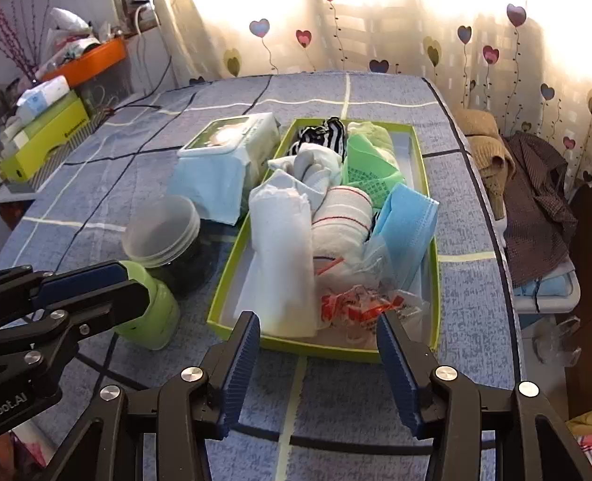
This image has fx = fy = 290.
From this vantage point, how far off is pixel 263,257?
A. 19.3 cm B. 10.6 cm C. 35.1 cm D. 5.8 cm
A
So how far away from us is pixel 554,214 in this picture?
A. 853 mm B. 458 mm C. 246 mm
B
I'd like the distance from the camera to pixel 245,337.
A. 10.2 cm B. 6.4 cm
A
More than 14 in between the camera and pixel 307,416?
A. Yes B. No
B
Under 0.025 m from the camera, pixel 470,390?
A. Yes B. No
B
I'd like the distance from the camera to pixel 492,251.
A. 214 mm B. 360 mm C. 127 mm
A
